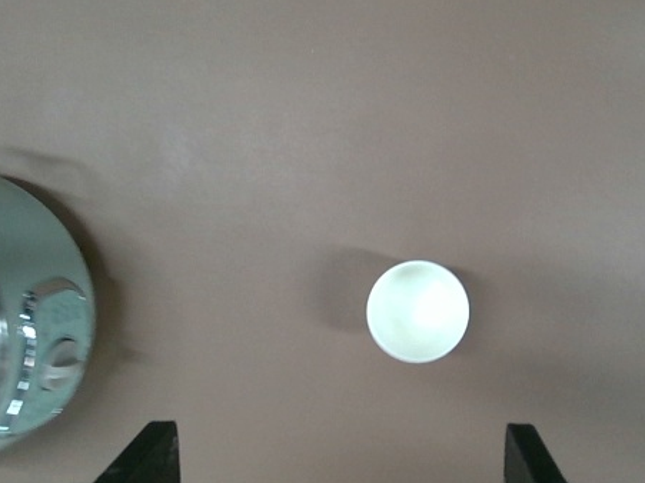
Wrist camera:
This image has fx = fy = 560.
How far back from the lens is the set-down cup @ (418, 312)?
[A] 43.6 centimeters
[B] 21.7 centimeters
A
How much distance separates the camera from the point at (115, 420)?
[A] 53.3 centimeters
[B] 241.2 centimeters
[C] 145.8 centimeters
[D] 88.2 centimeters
A
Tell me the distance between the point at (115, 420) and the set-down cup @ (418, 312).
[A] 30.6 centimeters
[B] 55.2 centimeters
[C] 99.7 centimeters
A
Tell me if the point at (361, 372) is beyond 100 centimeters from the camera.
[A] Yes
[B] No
B
